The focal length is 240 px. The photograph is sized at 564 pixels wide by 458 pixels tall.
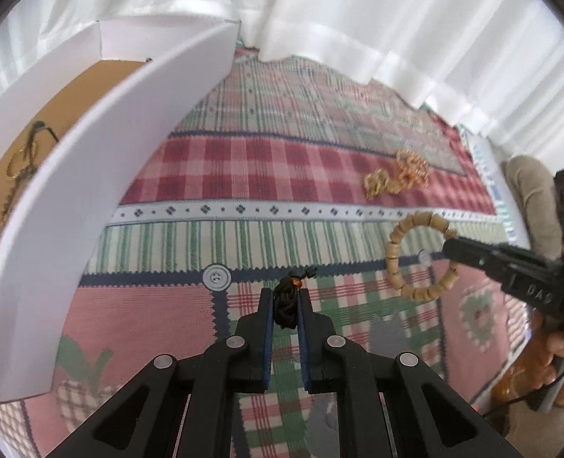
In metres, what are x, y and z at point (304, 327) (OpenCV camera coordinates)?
(0.009, 0.038, 0.086)

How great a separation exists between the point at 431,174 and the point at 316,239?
0.268 m

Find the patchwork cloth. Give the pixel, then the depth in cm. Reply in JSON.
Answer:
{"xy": [247, 166], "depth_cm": 23.9}

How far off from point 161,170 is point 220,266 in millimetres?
117

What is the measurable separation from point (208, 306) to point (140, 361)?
0.247ft

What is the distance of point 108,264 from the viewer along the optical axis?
0.162m

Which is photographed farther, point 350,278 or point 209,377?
point 350,278

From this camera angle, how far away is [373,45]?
326 millimetres

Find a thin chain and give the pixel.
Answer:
(25, 155)

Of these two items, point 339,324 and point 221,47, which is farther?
point 221,47

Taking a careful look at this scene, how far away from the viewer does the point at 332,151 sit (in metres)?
0.285

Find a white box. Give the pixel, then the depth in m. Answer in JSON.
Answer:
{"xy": [105, 166], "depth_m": 0.145}

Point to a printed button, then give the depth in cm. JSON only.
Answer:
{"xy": [217, 278], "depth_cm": 18.5}

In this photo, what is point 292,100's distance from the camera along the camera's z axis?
0.313 meters

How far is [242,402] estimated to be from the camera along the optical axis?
14.7 centimetres

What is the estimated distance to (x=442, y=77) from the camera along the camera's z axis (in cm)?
34.7

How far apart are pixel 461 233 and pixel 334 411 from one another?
1.055 feet

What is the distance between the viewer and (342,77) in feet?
1.287

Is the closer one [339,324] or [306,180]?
[339,324]

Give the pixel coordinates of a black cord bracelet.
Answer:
(287, 308)

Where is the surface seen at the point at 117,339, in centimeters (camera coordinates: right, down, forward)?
(-13.2, 8.8, 14.0)

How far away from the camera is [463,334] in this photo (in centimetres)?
22.4
